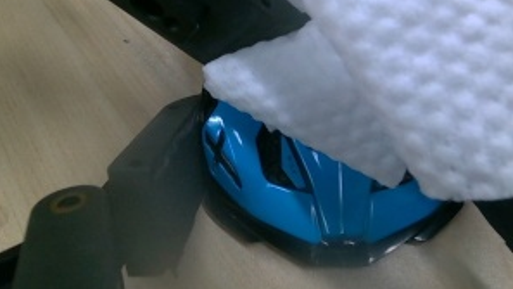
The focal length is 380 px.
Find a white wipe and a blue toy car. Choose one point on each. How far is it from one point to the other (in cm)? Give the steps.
White wipe: at (403, 83), depth ≈ 5.6 cm
Blue toy car: at (291, 198), depth ≈ 7.5 cm
Difference in the image plane ≈ 2.8 cm
Depth difference = 7.5 - 5.6 = 1.9 cm
Distance = √(difference in the image plane² + depth difference²) = √(2.8² + 1.9²) = 3.4 cm
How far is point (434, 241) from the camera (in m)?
0.10
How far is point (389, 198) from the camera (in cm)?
7.6
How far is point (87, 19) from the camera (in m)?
0.13
